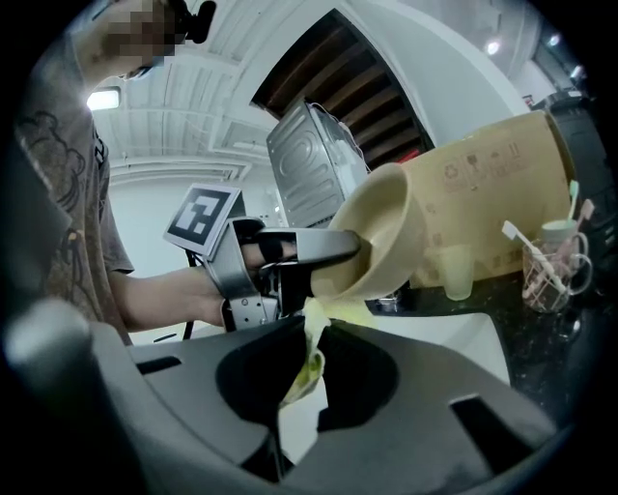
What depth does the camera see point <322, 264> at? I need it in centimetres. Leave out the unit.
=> 13.8
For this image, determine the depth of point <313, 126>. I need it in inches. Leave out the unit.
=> 27.8
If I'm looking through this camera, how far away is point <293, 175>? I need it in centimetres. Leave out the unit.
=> 88.4
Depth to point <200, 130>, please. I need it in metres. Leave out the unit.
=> 1.283
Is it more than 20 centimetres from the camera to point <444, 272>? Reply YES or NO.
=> YES
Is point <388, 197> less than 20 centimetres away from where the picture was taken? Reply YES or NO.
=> YES
